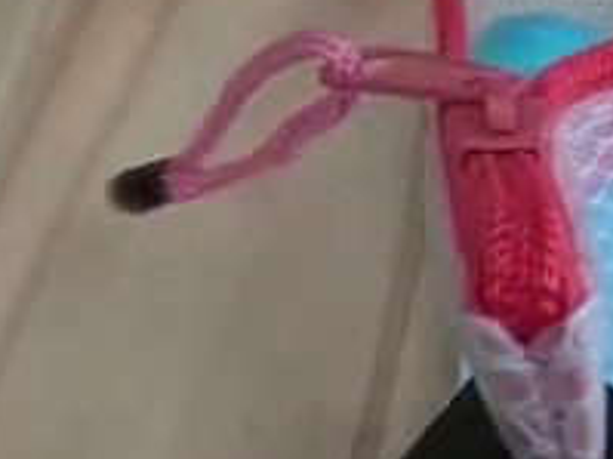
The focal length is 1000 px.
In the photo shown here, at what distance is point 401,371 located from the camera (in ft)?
0.689

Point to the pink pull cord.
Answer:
(263,124)

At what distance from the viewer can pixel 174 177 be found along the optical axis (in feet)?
0.639

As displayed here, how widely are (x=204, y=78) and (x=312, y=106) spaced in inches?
0.89

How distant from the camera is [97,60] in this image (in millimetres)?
197

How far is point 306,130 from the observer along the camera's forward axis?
205mm

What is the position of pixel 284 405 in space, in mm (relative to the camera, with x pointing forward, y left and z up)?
(198, 4, -35)

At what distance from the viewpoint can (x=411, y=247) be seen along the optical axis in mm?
217

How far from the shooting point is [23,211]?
186mm

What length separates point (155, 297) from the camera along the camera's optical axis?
0.632 ft

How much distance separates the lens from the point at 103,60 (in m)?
0.197

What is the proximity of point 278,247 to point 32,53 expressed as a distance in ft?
0.195

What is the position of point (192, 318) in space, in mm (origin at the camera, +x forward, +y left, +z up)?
(194, 21, -17)
